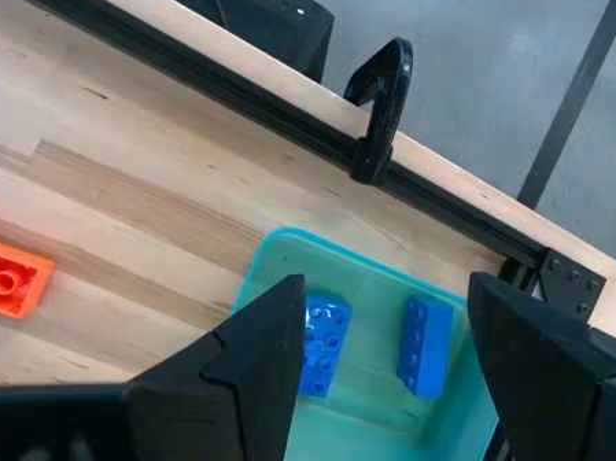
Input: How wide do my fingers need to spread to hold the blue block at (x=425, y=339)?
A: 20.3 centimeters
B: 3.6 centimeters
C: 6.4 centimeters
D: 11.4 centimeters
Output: B
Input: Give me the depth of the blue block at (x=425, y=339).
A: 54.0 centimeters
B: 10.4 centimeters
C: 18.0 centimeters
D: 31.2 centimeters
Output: D
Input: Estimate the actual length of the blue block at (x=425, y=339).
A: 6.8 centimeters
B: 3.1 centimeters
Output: A
